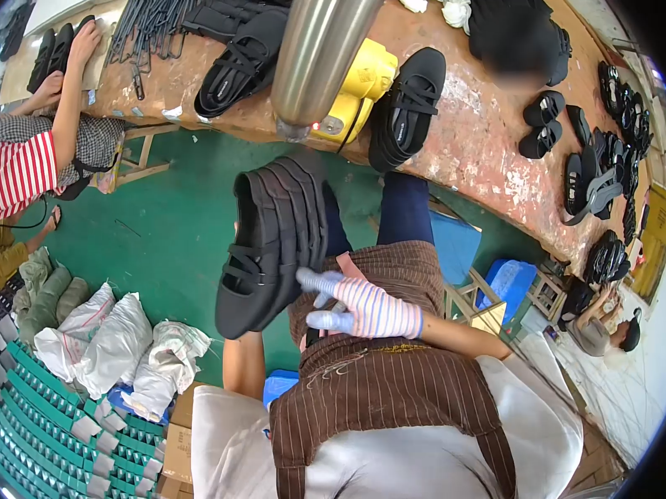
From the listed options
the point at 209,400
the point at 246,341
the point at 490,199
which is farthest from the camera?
the point at 490,199

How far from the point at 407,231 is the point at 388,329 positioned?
0.388m

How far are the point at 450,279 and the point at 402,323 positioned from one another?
688 mm

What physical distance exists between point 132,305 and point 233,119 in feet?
5.156

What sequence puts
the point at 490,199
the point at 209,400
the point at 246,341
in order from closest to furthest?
the point at 209,400, the point at 246,341, the point at 490,199

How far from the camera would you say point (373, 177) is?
1.263 meters

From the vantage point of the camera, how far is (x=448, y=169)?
1.893 feet

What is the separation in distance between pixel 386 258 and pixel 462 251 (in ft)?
1.543

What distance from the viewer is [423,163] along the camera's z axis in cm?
56.2

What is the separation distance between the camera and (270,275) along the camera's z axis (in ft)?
1.043

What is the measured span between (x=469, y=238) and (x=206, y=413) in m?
0.942

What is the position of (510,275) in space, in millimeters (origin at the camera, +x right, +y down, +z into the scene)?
(1372, 197, 1614)

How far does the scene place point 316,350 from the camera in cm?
38.8

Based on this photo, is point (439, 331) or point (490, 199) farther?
point (490, 199)

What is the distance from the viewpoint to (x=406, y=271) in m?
0.508

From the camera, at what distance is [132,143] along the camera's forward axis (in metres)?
0.945

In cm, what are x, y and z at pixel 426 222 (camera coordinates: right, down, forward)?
(24.8, -7.2, 64.6)

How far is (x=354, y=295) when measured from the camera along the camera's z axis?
0.985 feet

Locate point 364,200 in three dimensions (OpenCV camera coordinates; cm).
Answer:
(16.6, -25.8, 131.8)

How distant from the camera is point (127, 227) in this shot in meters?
1.158

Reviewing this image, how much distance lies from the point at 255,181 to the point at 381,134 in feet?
0.952
